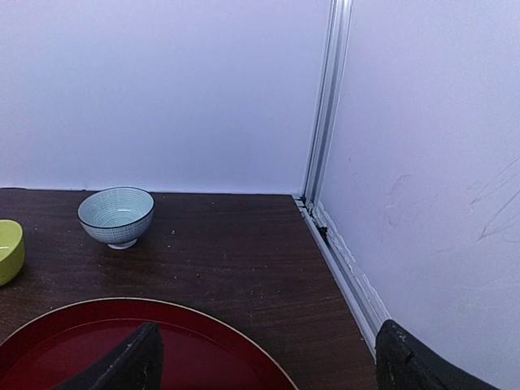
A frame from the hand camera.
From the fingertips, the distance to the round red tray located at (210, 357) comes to 17.2cm.
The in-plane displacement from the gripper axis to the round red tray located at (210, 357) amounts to 5.2cm left and 14.2cm down.
